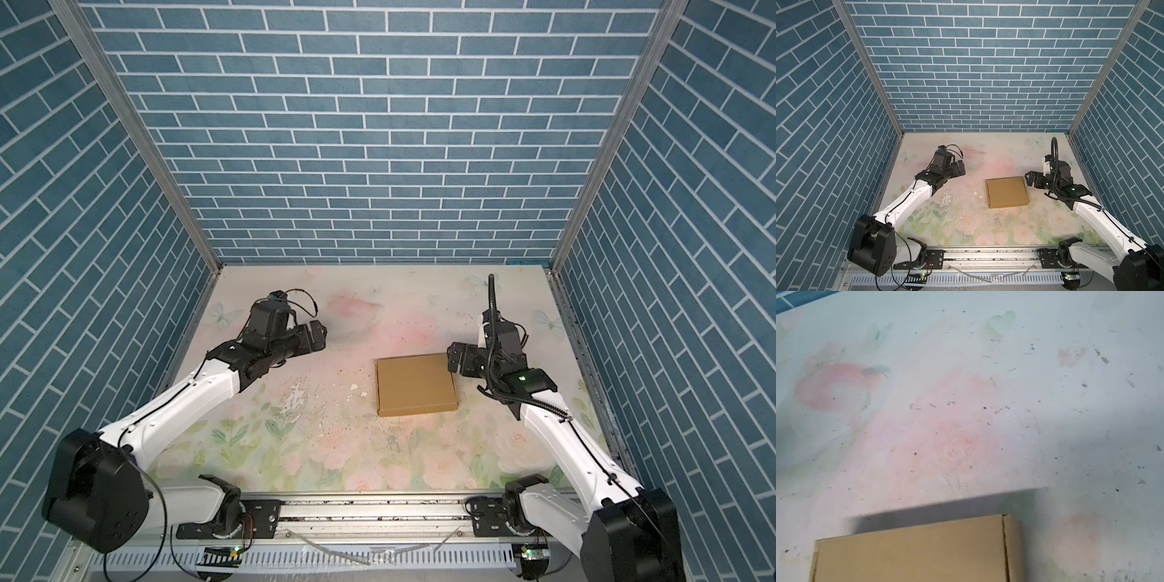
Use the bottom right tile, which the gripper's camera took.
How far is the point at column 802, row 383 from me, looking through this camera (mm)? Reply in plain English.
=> The depth of the point at column 802, row 383 is 471 millimetres.
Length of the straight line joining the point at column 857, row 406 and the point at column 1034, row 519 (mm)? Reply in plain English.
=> The Euclidean distance from the point at column 857, row 406 to the point at column 1034, row 519 measures 289 millimetres.
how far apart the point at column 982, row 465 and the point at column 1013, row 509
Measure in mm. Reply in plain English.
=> The distance of the point at column 982, row 465 from the point at column 1013, row 509 is about 57 millimetres.
